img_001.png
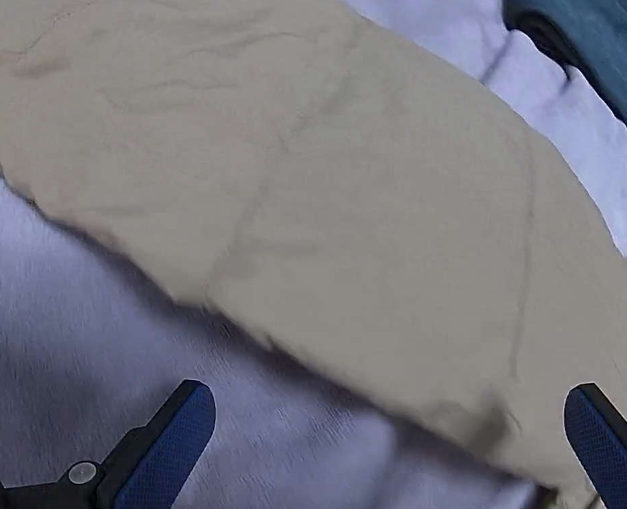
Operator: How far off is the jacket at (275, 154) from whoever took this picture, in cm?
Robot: Close to 12.7 cm.
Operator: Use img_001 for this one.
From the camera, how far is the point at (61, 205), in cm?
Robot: I'd say 10.2 cm.
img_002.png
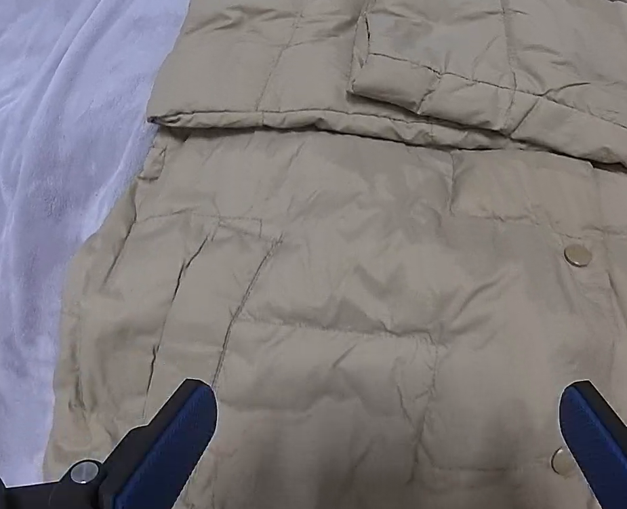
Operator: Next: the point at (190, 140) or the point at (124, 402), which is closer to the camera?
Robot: That's the point at (124, 402).
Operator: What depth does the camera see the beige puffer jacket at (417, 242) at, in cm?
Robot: It's roughly 20.5 cm from the lens.
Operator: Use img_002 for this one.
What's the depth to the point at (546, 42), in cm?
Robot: 23.3 cm from the camera.
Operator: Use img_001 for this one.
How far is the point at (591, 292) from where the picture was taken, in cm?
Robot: Looks like 17.7 cm.
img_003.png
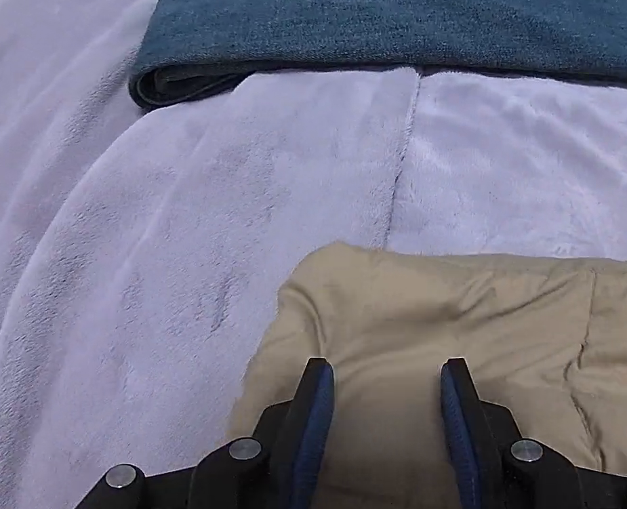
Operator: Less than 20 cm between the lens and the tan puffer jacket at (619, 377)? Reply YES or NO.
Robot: YES.
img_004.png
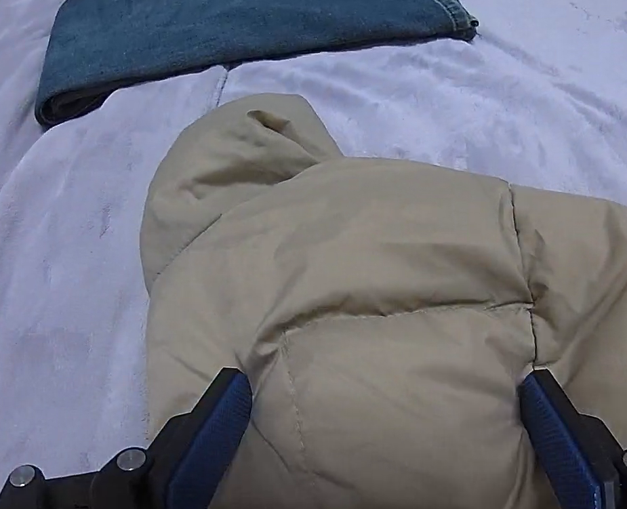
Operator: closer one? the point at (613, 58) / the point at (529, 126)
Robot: Pretty sure it's the point at (529, 126).
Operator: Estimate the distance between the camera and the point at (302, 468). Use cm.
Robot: 9.3 cm or so.
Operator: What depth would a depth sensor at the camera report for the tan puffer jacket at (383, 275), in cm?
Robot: Approximately 11.0 cm.
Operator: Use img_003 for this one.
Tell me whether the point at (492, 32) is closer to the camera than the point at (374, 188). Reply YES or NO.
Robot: NO.
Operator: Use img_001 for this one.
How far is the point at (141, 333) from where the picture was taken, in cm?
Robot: 11.8 cm.
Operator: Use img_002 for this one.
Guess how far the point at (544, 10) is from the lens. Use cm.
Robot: Somewhere near 24.4 cm.
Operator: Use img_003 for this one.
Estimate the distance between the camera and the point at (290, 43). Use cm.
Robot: It's 22.8 cm away.
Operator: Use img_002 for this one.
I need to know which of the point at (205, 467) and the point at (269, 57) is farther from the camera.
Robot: My answer is the point at (269, 57).
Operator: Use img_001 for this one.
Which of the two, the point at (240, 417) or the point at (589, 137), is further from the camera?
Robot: The point at (589, 137) is further.
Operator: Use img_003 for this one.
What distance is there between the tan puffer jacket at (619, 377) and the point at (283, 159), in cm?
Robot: About 17.1 cm apart.
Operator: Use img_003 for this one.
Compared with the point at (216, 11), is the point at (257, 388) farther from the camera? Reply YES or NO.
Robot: NO.
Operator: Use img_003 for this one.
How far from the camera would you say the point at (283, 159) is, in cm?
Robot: 20.1 cm, roughly.
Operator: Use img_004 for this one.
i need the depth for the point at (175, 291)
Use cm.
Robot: Its depth is about 12.6 cm.
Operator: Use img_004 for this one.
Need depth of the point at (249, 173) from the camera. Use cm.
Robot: 14.4 cm, roughly.
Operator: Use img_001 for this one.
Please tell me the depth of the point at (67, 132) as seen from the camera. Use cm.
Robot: Close to 10.6 cm.
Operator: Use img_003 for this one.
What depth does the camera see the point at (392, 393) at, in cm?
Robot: Somewhere near 11.4 cm.
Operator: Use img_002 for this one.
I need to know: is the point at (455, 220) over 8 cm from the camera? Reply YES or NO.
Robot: YES.
